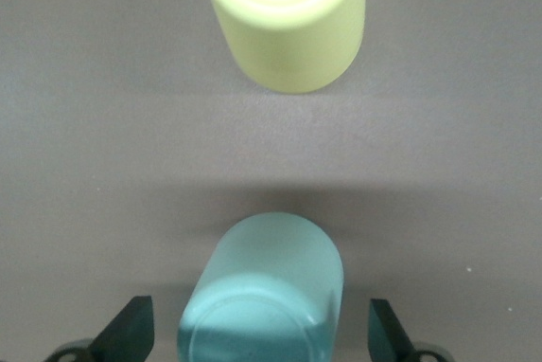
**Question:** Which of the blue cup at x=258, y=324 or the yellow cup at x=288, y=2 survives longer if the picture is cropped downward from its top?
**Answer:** the blue cup

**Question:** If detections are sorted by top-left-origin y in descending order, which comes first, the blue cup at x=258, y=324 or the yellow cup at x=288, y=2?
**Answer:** the blue cup

